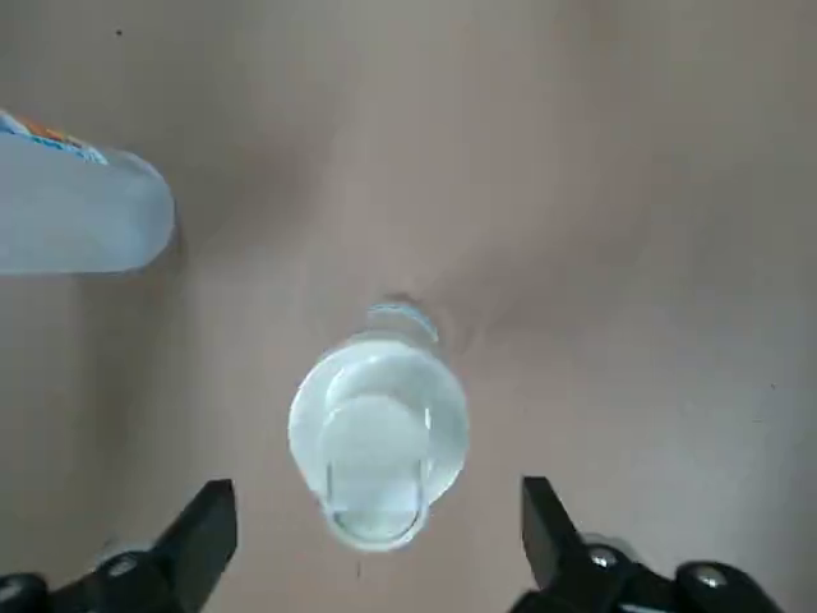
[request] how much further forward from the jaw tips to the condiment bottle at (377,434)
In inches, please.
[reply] Roughly 0.4 inches ahead of the tips.
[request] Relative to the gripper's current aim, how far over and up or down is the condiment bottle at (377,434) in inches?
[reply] Move 0.1 inches left and 0.5 inches up to align with the condiment bottle at (377,434).
